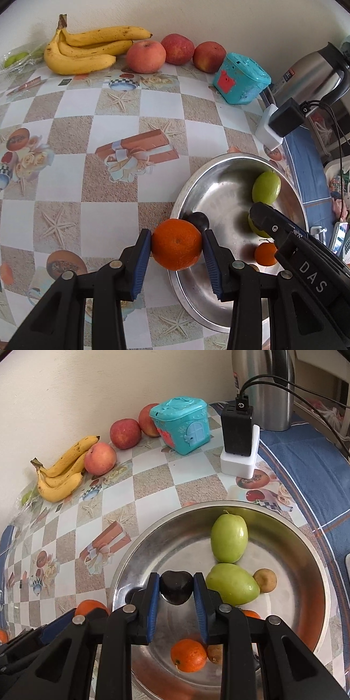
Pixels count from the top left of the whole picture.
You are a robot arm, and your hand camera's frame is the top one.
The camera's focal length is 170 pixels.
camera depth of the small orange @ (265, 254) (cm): 16.6
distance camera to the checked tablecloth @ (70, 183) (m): 0.165
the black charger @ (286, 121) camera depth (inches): 8.7
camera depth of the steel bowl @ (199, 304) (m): 0.134
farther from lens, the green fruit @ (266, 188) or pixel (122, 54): pixel (122, 54)
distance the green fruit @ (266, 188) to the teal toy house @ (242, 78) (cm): 18.4
